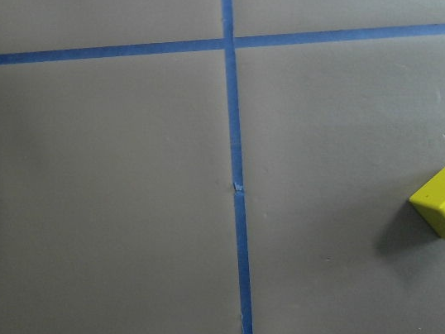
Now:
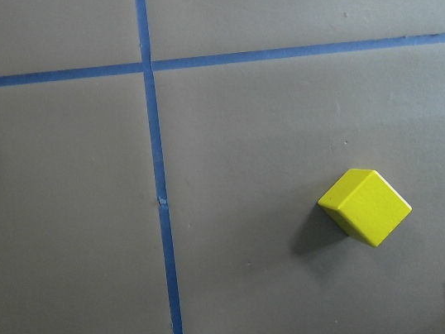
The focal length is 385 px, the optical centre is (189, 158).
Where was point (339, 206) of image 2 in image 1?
[441, 205]
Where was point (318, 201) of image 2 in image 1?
[410, 197]
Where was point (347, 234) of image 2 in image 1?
[440, 235]
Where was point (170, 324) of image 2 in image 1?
[240, 317]
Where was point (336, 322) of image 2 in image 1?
[419, 329]
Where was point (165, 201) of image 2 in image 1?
[241, 187]
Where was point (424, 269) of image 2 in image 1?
out of view
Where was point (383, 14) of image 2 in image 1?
out of view
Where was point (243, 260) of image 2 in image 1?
[322, 256]
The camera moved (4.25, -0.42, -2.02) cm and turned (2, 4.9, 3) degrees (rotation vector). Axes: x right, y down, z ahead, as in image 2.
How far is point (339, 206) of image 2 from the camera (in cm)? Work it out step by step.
Same point in image 1: (441, 205)
Lens distortion: small
Corrected for the turn = (441, 205) rotated by (-2, -4.9, -3) degrees = (400, 204)
Disparity in x = 400 - 339 = 61 px
Pixels from centre = 400 - 189 = 211 px
Depth = (focal length × move right - pixels from centre × move ahead) / disparity = (385 × 4.25 - 211 × (-2.02)) / 61 = (1636.25 - (-426.22)) / 61 = 2062.47 / 61 = 33.8 cm
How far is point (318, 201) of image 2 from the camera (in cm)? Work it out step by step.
Same point in image 1: (410, 197)
Lens distortion: small
Corrected for the turn = (410, 197) rotated by (-2, -4.9, -3) degrees = (371, 198)
Disparity in x = 371 - 318 = 53 px
Pixels from centre = 371 - 189 = 182 px
Depth = (focal length × move right - pixels from centre × move ahead) / disparity = (385 × 4.25 - 182 × (-2.02)) / 53 = (1636.25 - (-367.64)) / 53 = 2003.89 / 53 = 37.8 cm
